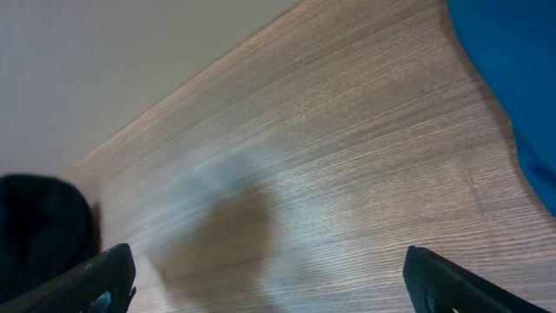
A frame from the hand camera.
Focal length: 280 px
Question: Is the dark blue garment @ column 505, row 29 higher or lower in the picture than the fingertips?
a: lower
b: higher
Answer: b: higher

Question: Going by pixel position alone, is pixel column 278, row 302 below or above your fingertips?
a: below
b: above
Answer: a: below

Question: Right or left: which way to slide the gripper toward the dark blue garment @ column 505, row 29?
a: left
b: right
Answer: b: right

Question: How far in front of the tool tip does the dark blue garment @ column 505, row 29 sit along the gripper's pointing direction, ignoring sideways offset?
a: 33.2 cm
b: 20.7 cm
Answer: b: 20.7 cm

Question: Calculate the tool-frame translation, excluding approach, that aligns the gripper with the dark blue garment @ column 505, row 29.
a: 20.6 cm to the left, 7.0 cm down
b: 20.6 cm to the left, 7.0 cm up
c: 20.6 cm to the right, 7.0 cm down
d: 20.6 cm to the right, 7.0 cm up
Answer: d: 20.6 cm to the right, 7.0 cm up

